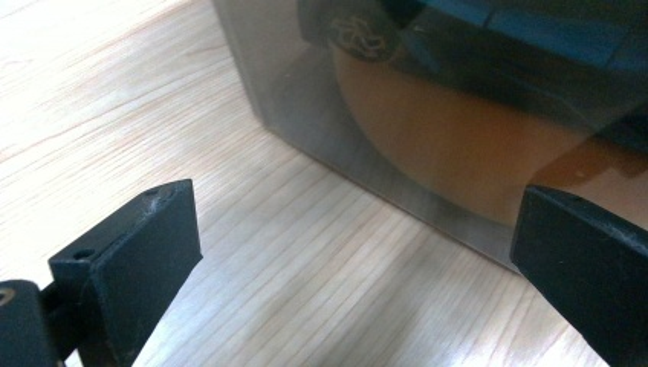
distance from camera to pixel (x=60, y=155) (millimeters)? Looks like 162 mm.
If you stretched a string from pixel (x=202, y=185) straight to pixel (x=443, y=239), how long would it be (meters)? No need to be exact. I get 0.11 m.
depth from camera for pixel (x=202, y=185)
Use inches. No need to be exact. Its depth is about 6 in.
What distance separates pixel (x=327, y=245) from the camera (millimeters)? 146 mm from the camera.
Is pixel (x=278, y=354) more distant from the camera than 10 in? no
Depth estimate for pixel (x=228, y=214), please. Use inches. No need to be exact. Somewhere near 6 in.
